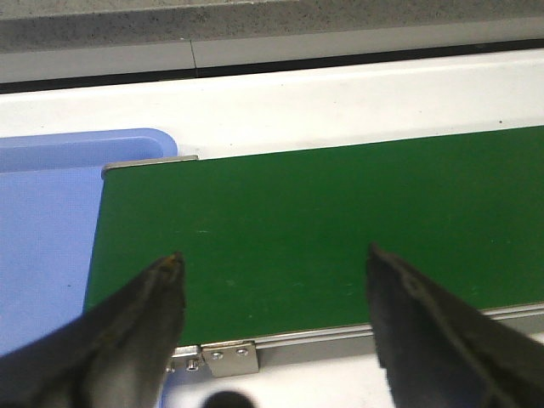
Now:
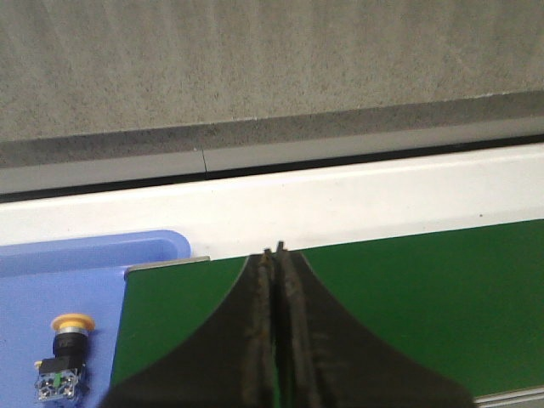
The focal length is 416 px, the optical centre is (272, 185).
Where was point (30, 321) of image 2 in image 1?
[2, 222]
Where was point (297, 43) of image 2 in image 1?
out of view
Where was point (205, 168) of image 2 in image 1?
[194, 64]
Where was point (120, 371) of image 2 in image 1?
[96, 272]
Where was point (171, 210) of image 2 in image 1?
[156, 109]
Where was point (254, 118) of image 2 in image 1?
[251, 2]
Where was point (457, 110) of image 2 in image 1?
[487, 0]
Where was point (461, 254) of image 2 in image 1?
[481, 158]
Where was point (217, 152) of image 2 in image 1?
[207, 44]
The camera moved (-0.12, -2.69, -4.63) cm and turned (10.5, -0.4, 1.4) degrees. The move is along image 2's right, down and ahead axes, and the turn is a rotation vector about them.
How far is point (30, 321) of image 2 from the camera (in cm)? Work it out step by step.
In image 1: (2, 222)
Lens distortion: small
Corrected for the turn = (2, 222) rotated by (-10.5, 0.4, -1.4) degrees = (-1, 308)
Shift in x = -1 - 30 = -31 px
Pixels from centre = -1 - 272 = -273 px
Depth = (focal length * move right - pixels from centre * move ahead) / shift = (416 * (-0.12) - (-273) * (-4.63)) / (-31) = (-49.92 - 1263.99) / (-31) = -1313.91 / (-31) = 42.4 cm
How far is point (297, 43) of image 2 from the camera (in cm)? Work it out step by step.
In image 1: out of view, so can't triangulate
Depth ≈ 51.5 cm
